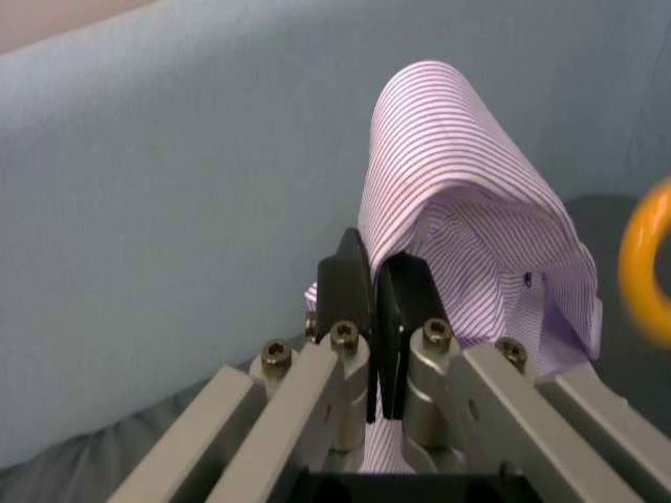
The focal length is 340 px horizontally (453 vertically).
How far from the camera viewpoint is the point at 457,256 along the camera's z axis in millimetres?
152

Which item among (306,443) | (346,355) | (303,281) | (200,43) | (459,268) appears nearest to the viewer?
(306,443)

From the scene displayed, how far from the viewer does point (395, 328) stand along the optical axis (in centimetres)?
10.2

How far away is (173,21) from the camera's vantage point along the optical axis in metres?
0.385

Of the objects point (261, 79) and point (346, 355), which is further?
point (261, 79)

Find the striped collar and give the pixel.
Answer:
(461,209)

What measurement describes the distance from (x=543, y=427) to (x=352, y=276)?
6.7cm

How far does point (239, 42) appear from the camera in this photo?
0.391m

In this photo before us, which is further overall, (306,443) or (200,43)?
(200,43)

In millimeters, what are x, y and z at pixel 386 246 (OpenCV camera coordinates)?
(19, -2, 121)

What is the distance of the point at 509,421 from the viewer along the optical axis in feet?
0.219

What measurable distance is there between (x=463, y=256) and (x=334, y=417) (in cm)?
9.5

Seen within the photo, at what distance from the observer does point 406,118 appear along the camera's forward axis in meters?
0.127

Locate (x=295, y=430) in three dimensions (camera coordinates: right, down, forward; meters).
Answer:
(-0.007, 0.026, 0.066)

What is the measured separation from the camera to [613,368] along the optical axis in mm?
387

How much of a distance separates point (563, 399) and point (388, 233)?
0.064 metres

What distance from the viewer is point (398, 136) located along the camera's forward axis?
0.125 meters

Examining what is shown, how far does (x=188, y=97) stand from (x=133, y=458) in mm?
404
